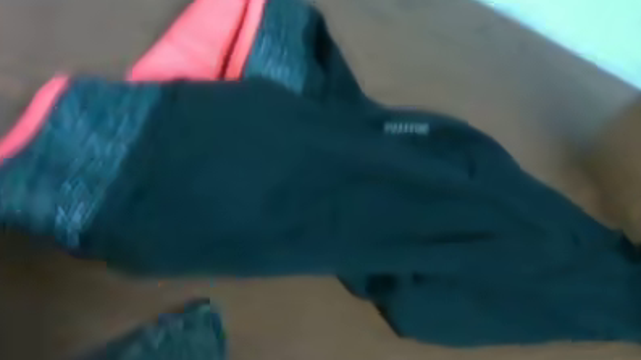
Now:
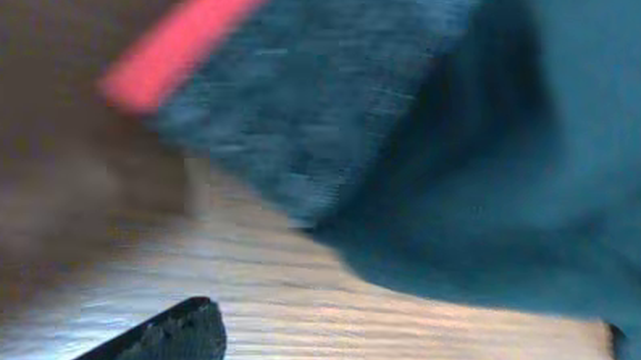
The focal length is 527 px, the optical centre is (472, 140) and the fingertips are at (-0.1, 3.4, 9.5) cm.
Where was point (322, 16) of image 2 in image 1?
[60, 147]
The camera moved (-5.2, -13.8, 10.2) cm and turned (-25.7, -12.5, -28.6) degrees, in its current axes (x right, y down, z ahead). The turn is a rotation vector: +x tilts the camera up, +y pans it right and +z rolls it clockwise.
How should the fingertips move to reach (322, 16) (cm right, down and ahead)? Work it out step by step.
Match in image 1: (60, 147)
Lens distortion: small
Without the rotation = (60, 147) rotated by (25.7, 12.5, 28.6) degrees = (270, -269)
Disparity in y = -269 - 16 = -285 px
Pixels from centre = -269 - 140 = -409 px
Depth = (focal length * move down - pixels from centre * move ahead) / disparity = (527 * (-13.8) - (-409) * 10.2) / (-285) = (-7272.6 - (-4171.8)) / (-285) = -3100.8 / (-285) = 10.9 cm
Right of the camera = (x - centre x) * depth / focal length = (322 - 472) * 10.9 / 527 = -3.1 cm
Down from the camera = (y - centre y) * depth / focal length = (16 - 140) * 10.9 / 527 = -2.6 cm
Offset = (right, down, depth) - fingertips = (-3.1, -2.6, 10.9) - (-0.1, 3.4, 9.5) = (-3.0, -6.0, 1.4) cm
Is that point where the fingertips would close? no
